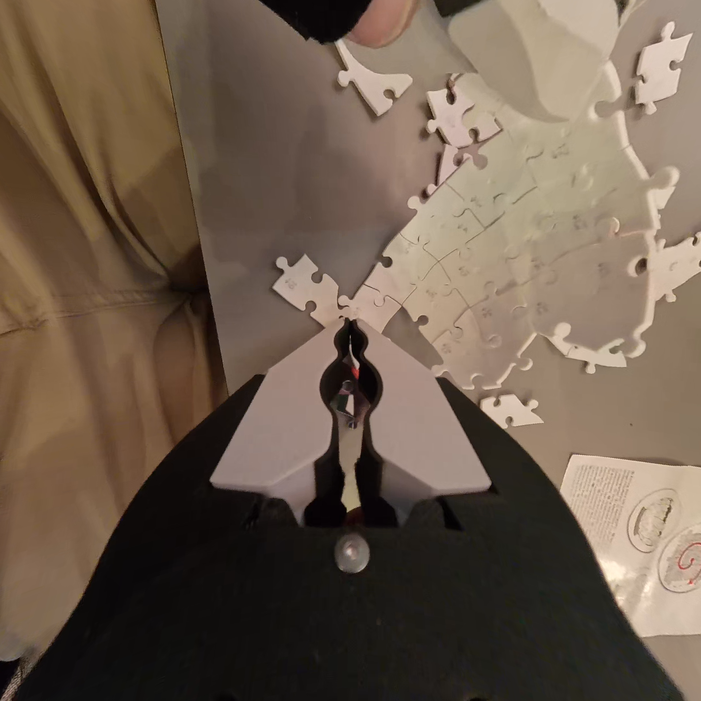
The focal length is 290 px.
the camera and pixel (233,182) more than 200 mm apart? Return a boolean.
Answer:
false
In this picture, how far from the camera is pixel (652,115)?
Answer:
166 mm
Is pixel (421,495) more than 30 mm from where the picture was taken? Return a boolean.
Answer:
true
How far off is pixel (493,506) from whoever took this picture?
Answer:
61 mm
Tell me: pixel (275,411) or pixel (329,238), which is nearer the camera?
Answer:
pixel (275,411)
